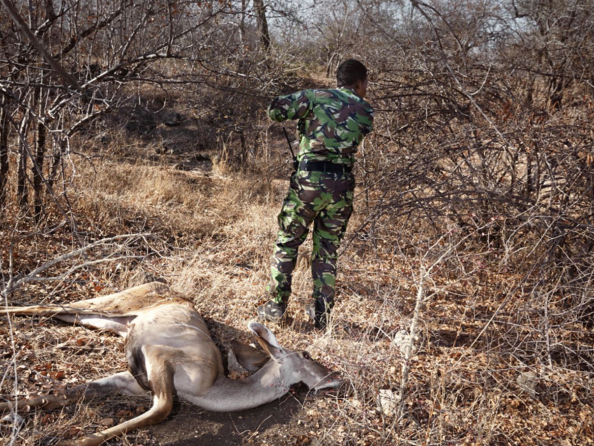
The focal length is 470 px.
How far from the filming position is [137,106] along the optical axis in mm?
11320

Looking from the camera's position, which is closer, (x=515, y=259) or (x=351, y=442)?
(x=351, y=442)

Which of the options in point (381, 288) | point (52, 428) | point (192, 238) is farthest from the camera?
point (192, 238)

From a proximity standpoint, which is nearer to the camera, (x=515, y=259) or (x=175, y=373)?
(x=175, y=373)

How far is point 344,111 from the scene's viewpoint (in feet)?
12.3

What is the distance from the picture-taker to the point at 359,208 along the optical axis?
630cm

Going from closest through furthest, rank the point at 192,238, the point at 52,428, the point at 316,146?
the point at 52,428, the point at 316,146, the point at 192,238

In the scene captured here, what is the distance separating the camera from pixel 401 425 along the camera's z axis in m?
2.84

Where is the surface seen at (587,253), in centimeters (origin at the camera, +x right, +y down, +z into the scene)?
(192, 20, 308)

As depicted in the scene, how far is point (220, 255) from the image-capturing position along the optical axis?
5.13 meters

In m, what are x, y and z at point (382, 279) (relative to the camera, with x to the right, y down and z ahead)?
(0.84, 0.55, 4.61)

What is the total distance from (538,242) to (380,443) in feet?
5.65

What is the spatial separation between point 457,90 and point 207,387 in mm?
3743

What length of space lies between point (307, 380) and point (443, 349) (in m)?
1.20

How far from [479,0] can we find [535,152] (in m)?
10.5

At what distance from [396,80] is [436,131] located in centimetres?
94

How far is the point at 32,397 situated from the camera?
2761 mm

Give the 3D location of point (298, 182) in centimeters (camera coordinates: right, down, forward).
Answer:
(1, -33, 384)

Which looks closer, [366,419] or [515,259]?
[366,419]

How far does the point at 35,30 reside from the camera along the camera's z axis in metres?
4.05

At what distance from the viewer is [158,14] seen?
5.51 metres

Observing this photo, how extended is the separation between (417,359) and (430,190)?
2478 mm

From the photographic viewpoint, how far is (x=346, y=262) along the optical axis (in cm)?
489
